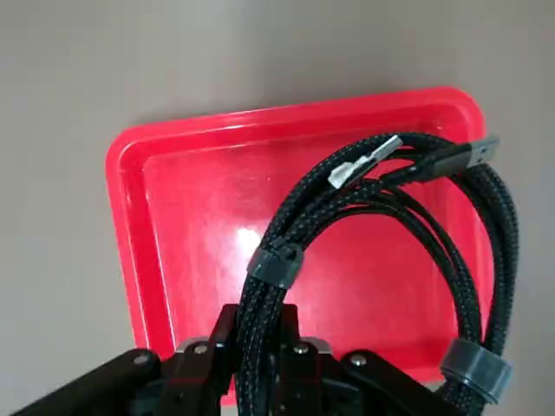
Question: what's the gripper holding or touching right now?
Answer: The black gripper at the bottom appears to be gripping a bundle of coiled black braided cable.

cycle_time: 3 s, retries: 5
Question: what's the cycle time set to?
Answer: The cycle time is 3 s.

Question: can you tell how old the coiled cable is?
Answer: No, the photo doesn't show how old the cable is.

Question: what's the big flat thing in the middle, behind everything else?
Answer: It's a red tray with a raised rim and rounded corners.

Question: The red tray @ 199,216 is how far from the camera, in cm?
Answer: That's 32.0 centimeters.

